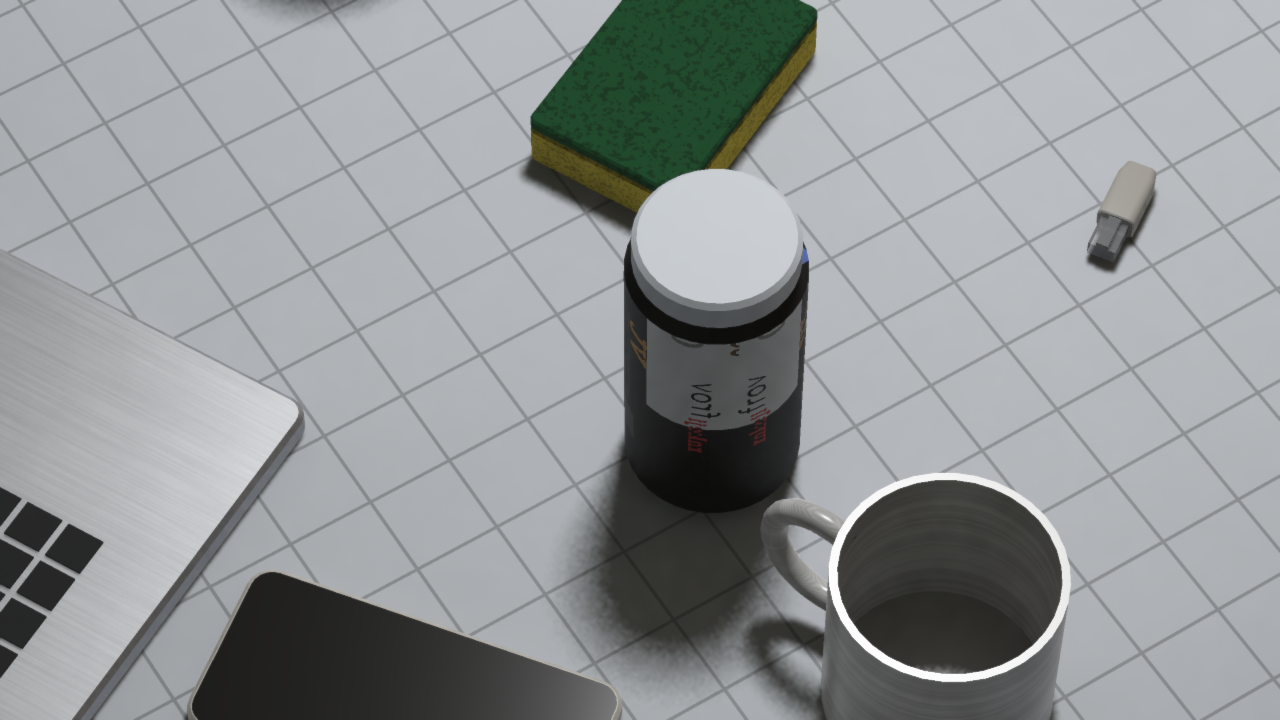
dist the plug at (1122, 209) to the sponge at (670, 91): 0.2 metres.
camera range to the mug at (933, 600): 1.8 metres.
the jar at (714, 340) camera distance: 1.7 metres.
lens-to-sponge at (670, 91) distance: 1.9 metres.
